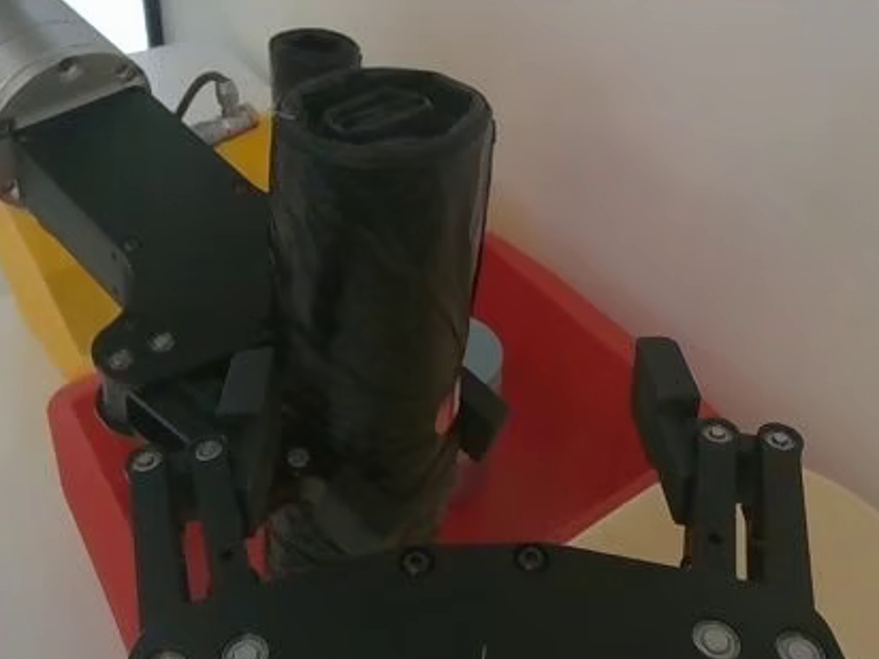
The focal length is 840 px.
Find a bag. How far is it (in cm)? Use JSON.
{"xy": [376, 278], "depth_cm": 15.3}
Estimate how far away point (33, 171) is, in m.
0.225
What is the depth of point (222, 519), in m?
0.138
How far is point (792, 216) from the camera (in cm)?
34.2
